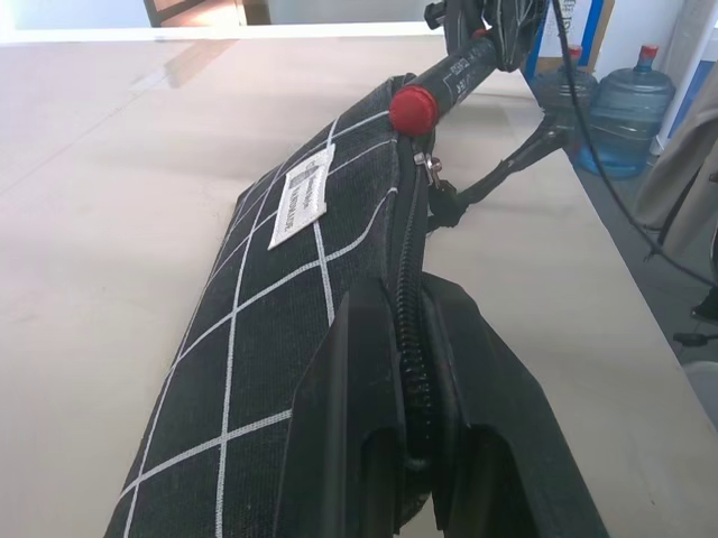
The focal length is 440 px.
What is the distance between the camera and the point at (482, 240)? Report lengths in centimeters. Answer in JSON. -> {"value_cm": 25.5}
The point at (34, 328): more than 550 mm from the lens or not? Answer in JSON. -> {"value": false}
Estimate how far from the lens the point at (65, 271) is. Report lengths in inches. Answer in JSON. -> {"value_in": 10.1}
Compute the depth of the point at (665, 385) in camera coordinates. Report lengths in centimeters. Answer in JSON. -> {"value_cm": 18.0}
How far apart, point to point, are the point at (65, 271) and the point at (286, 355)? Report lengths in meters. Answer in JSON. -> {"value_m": 0.205}
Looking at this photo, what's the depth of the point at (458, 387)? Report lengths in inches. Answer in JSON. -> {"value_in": 2.4}
